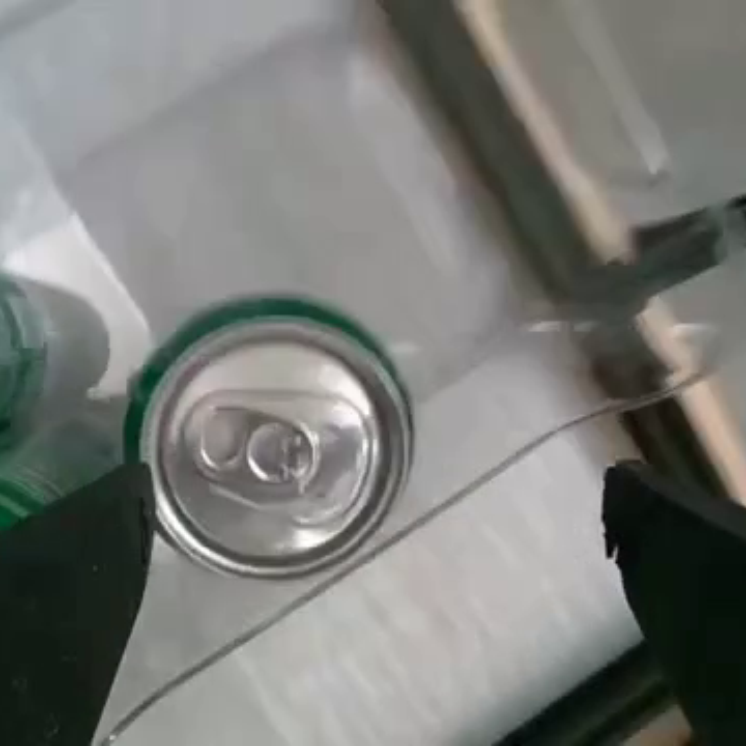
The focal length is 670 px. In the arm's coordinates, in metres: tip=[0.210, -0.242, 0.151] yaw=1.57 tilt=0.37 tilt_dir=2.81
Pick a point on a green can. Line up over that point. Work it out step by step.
Green can: pixel (270, 444)
Spot straight below the gripper: (353, 460)
Offset right in the picture ≈ -0.018 m
Offset up in the picture ≈ 0.004 m
Picture right, in the arm's axes = (cos(yaw), sin(yaw)) = (cos(1.57), sin(1.57)) = (0.001, 1.000)
Picture up, in the arm's axes = (-sin(yaw), cos(yaw)) = (-1.000, 0.001)
Move = offset right · picture right + offset up · picture up = -0.018 · (0.001, 1.000) + 0.004 · (-1.000, 0.001) = (-0.004, -0.018) m
Target = tip + move = (0.210, -0.242) + (-0.004, -0.018) = (0.206, -0.260) m
Length of the move = √((-0.004)² + (-0.018)²) = 0.018 m
Lined up before moving (within 0.02 m)? 0.018 < 0.02, so yes
